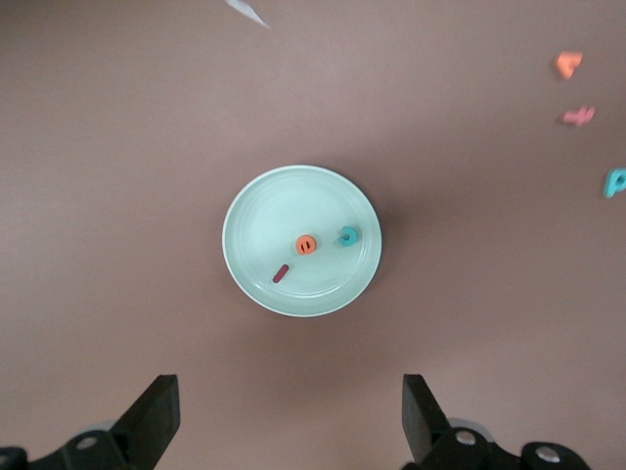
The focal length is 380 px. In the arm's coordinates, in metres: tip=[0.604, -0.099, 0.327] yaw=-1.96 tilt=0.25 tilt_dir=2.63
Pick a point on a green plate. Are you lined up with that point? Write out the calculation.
Green plate: pixel (294, 201)
Going straight down, the gripper lands at: (315, 202)
Error right in the picture ≈ -0.025 m
Error up in the picture ≈ 0.002 m
Picture right, in the arm's axes = (cos(yaw), sin(yaw)) = (cos(-1.96), sin(-1.96)) = (-0.379, -0.925)
Picture up, in the arm's axes = (-sin(yaw), cos(yaw)) = (0.925, -0.379)
Move = error right × picture right + error up × picture up = -0.025 × (-0.379, -0.925) + 0.002 × (0.925, -0.379) = (0.011, 0.022) m
New position = tip + move = (0.604, -0.099) + (0.011, 0.022) = (0.615, -0.077) m
Distance to move = √(0.011² + 0.022²) = 0.025 m
Lined up (within 0.02 m)? 0.025 ≥ 0.02, so no
